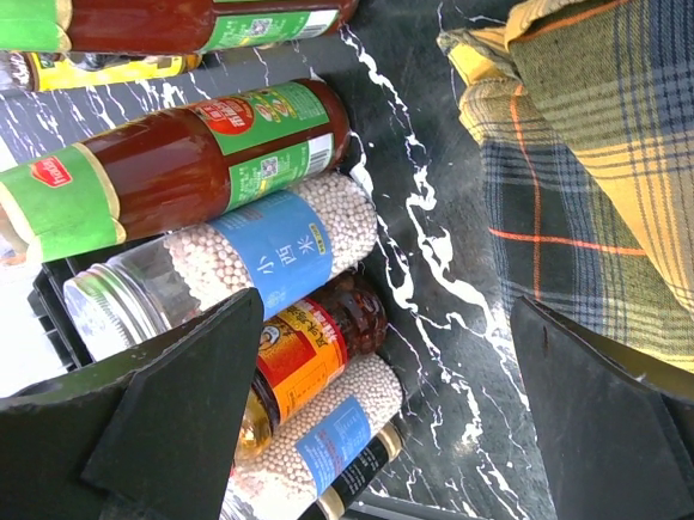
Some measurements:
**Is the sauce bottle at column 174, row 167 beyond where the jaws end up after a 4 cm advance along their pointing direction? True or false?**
true

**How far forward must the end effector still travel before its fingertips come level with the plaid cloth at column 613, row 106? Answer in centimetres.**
3.2 cm

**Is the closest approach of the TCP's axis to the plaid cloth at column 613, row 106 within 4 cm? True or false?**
false

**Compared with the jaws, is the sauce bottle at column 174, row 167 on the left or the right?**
left

